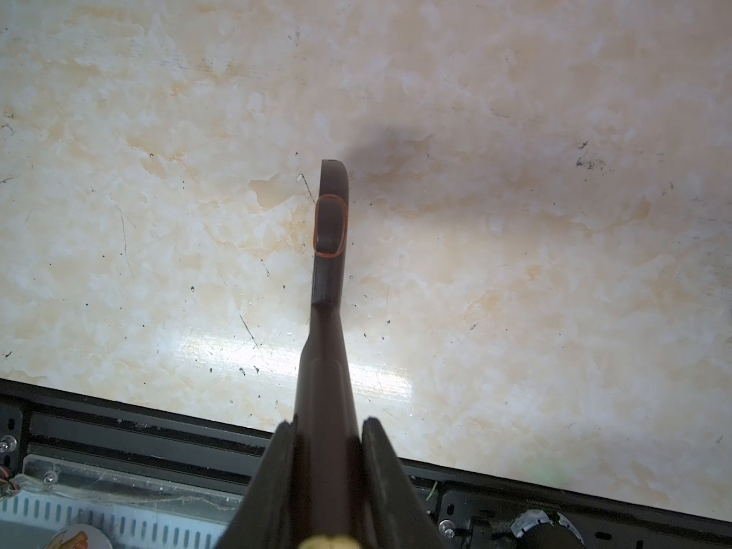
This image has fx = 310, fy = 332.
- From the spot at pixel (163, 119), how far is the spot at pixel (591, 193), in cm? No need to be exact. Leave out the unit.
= 41
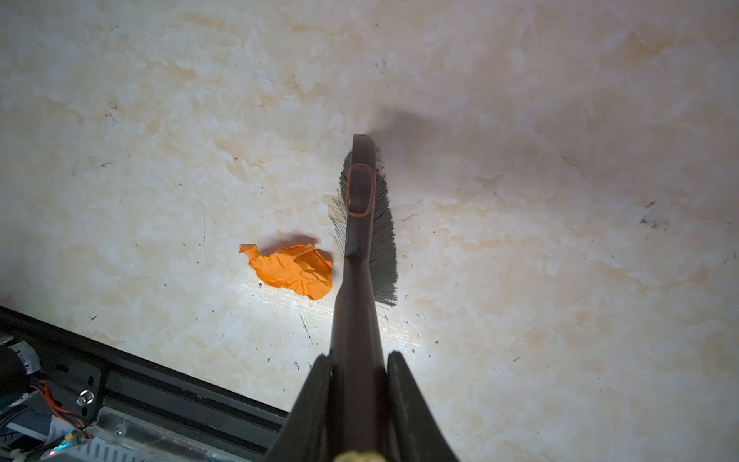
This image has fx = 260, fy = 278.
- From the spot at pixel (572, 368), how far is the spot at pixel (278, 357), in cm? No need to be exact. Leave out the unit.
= 30
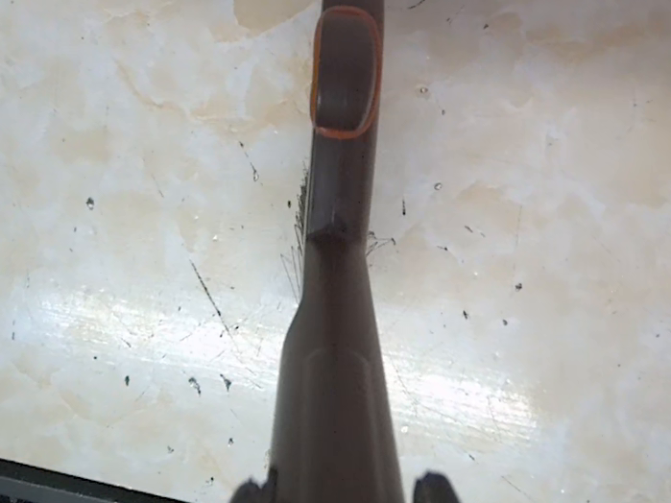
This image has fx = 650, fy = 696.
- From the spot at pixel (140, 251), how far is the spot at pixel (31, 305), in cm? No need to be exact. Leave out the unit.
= 6
